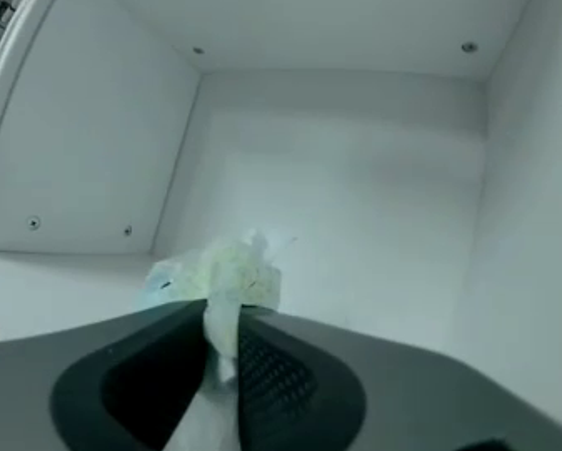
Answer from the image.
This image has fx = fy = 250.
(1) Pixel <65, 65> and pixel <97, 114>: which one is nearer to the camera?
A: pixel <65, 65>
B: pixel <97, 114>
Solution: A
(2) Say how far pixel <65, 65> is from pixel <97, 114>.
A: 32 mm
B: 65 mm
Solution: B
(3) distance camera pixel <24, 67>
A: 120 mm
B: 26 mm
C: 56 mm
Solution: A
